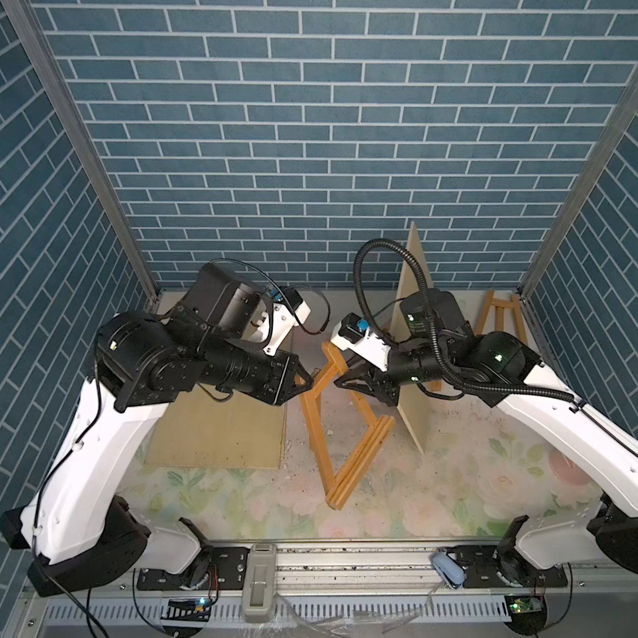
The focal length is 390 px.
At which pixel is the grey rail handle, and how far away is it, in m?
(260, 580), 0.723 m
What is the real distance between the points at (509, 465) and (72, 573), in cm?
84.7
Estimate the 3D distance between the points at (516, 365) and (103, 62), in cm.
94.1
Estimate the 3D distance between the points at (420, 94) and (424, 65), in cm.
5.4
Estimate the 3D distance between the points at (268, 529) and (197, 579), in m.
0.170
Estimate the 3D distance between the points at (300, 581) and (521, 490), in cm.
50.9
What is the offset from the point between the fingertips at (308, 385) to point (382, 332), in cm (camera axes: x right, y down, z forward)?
10.4, -7.7, -1.4
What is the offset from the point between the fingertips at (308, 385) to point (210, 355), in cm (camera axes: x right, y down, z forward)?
-9.7, -5.5, -14.8
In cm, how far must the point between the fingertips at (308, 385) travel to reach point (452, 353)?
20.3
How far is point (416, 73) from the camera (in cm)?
79.8
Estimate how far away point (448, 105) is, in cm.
84.6
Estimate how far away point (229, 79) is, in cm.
80.8
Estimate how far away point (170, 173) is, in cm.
97.2
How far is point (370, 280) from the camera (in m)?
1.234
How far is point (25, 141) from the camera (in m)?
0.739
